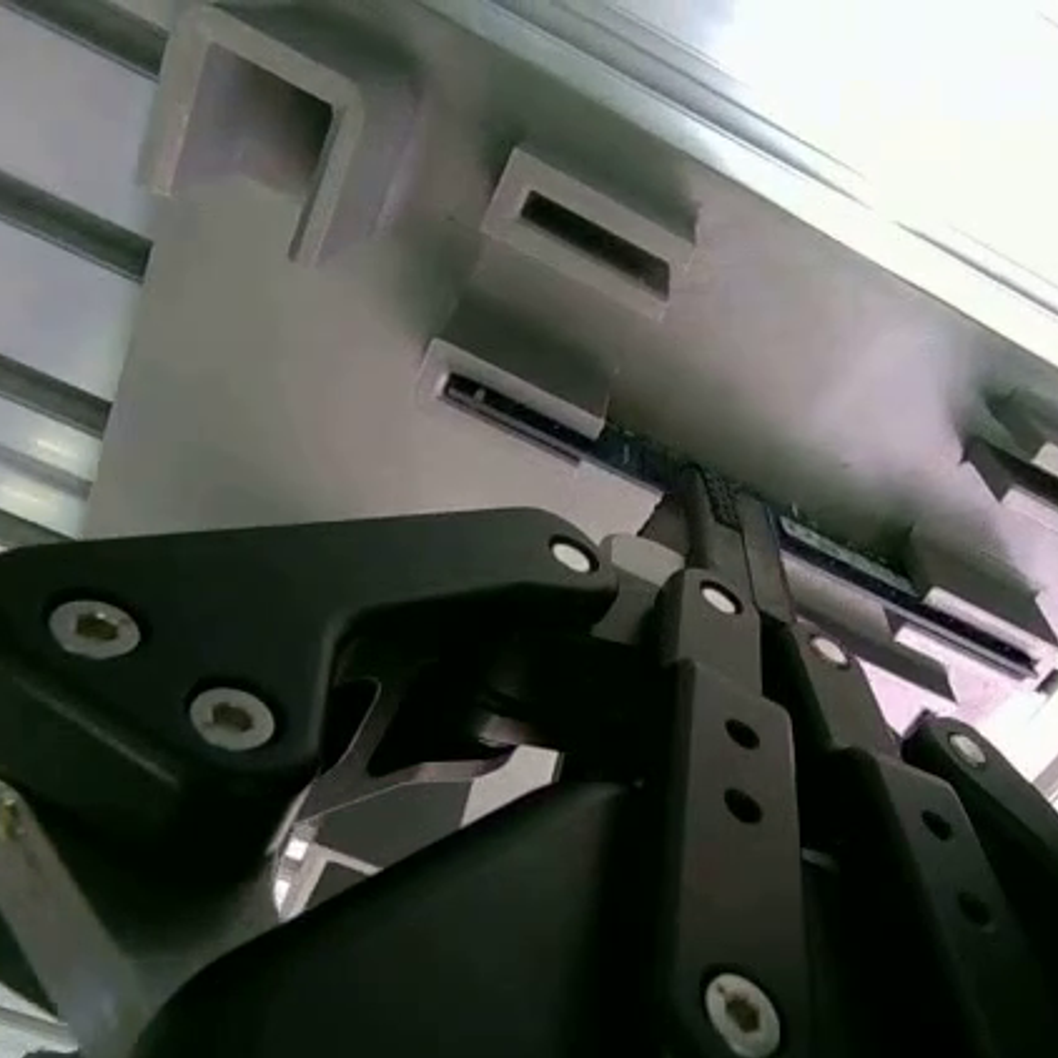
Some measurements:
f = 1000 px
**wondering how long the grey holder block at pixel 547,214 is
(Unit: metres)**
Roughly 0.04 metres

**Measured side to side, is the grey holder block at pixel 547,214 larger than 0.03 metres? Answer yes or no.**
No

